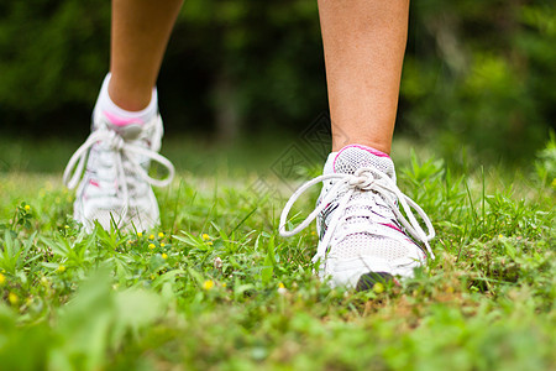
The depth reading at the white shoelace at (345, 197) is 0.811 metres.
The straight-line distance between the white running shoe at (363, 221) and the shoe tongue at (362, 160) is 0.068 metres.
